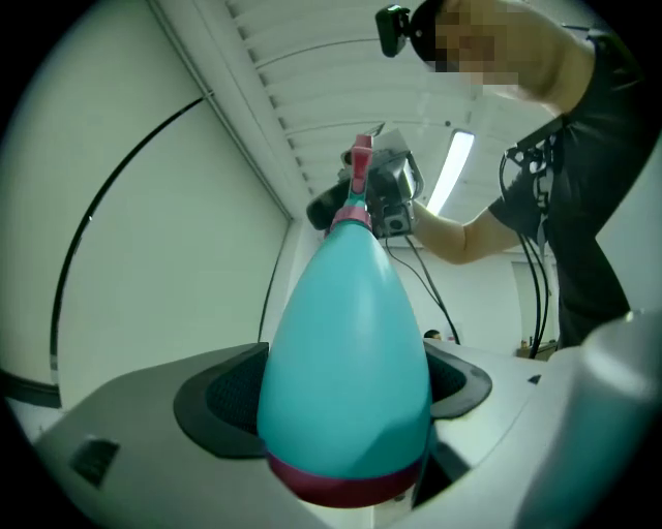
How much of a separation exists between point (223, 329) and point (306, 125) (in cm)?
211.6

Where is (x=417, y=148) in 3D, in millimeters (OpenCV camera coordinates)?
(867, -1242, 1333)

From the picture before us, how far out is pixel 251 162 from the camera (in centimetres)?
130.7

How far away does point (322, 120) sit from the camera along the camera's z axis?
1208mm

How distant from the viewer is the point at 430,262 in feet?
8.523

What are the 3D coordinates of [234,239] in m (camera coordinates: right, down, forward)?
(-0.935, -0.229, 1.279)

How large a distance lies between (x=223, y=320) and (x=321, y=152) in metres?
2.007

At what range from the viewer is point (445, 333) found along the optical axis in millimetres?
2100

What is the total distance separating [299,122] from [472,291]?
3.512 metres

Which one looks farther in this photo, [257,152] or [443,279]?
[443,279]

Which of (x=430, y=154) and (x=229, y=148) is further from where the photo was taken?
(x=430, y=154)

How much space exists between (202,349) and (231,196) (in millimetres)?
1320

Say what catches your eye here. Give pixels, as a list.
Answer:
- bottle (347,351)

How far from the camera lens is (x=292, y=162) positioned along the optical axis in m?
1.618

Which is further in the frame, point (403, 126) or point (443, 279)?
point (443, 279)

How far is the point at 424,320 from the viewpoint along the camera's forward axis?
225.1 cm

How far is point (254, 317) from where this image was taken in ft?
5.236

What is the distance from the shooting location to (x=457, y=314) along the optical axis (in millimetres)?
2158
